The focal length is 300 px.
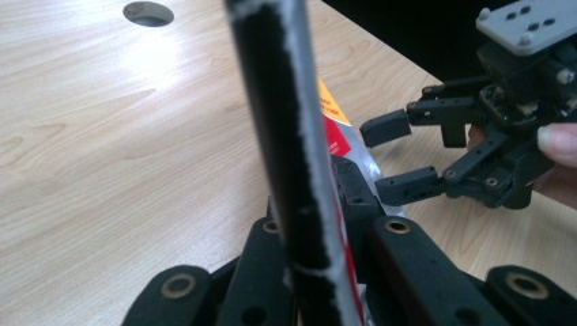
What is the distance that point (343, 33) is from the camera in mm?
410

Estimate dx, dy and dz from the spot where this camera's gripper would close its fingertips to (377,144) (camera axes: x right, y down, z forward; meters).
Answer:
(0.068, -0.022, 0.146)

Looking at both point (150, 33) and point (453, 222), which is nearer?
point (453, 222)

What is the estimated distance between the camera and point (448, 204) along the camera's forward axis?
10.52 inches

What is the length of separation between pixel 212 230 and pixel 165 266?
35 mm

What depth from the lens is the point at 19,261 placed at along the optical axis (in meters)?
0.155

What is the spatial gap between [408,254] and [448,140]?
22.3 cm

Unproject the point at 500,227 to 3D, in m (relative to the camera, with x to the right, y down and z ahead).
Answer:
(0.194, 0.060, 0.267)

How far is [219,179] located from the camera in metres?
0.217

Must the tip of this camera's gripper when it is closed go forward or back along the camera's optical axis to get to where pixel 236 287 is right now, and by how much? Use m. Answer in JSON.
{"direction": "back", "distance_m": 0.057}

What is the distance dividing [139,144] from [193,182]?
51 mm

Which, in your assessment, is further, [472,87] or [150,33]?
[150,33]

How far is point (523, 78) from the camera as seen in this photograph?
168 mm

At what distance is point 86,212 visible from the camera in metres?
0.179

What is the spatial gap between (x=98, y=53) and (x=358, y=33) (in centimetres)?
32.8

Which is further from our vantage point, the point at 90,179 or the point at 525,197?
the point at 525,197

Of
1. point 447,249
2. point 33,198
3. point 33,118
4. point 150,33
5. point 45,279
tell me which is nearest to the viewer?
point 45,279

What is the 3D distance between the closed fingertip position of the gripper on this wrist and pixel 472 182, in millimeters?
122

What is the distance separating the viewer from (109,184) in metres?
0.193

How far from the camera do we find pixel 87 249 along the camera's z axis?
0.549ft

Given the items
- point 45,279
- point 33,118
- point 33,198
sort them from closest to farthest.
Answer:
1. point 45,279
2. point 33,198
3. point 33,118

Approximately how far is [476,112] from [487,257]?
0.123 meters

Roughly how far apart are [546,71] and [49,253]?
0.291 meters

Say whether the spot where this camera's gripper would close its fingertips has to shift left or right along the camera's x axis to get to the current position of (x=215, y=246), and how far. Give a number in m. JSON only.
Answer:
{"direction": "left", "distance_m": 0.057}

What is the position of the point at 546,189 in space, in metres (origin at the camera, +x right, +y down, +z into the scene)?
(0.197, 0.021, 0.223)

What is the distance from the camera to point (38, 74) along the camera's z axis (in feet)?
0.753

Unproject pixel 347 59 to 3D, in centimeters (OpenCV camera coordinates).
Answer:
(7.6, -13.1, 37.3)
